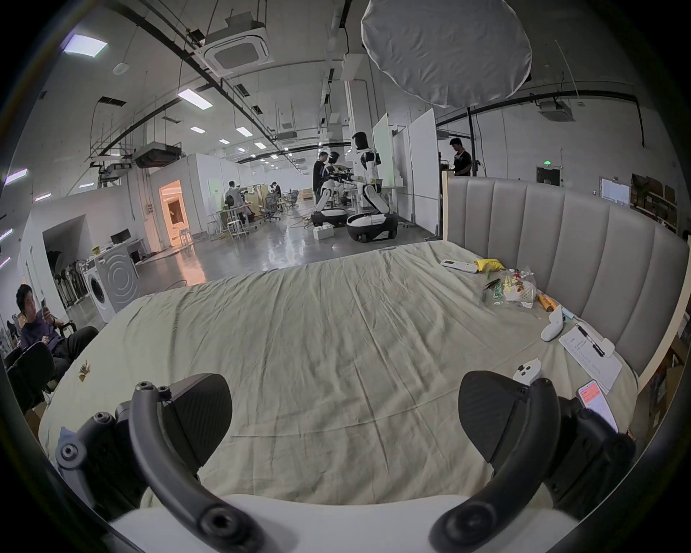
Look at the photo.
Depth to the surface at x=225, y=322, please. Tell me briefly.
57.2 centimeters.

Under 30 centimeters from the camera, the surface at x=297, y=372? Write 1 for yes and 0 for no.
0

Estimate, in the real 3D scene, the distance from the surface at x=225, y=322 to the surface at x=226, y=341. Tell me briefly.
Roughly 10.9 centimeters in a straight line.

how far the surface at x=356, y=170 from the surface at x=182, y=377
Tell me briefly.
Around 299.2 centimeters.

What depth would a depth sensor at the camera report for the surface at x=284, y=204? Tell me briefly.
Estimated at 635.5 centimeters.

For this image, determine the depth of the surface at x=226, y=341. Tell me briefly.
Somewhere near 48.5 centimeters.

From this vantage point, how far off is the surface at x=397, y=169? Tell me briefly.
358.6 centimeters, roughly.

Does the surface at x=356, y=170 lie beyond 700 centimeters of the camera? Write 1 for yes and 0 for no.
0

